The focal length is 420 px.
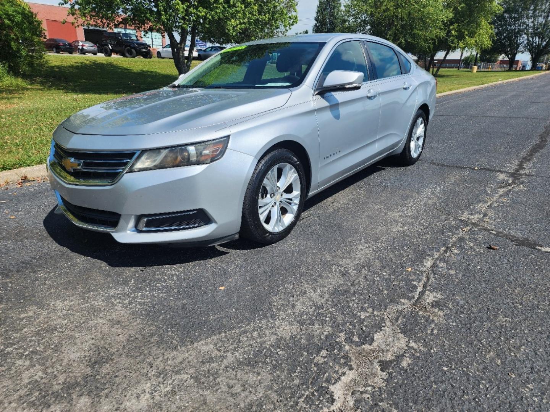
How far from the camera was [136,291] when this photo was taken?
285cm

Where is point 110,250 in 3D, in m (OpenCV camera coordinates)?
(-1.33, 0.36, 3.42)

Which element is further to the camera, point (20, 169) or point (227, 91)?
point (20, 169)

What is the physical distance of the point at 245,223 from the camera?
320 centimetres

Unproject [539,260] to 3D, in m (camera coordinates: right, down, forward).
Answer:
(1.97, 0.41, 3.15)

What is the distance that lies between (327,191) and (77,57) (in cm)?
2687

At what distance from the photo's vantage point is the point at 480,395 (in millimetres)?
1934

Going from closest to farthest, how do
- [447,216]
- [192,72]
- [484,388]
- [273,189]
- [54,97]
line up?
[484,388], [273,189], [447,216], [192,72], [54,97]

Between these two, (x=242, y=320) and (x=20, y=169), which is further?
(x=20, y=169)

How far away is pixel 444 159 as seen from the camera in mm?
6164

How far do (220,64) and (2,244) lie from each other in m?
2.72

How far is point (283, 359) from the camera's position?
219 centimetres

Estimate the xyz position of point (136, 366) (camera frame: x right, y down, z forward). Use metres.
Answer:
(-0.71, 0.82, 2.16)

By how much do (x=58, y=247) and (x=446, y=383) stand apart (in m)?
3.05

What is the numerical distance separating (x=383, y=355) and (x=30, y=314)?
2105 millimetres

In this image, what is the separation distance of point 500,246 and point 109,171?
3027 mm

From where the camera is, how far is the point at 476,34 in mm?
33188

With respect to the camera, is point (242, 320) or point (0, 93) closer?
point (242, 320)

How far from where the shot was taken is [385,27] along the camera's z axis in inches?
1160

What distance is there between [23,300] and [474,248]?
3.29 metres

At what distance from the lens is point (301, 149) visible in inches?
140

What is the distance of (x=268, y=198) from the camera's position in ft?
11.0

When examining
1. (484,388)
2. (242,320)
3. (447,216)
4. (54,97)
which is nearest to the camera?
(484,388)
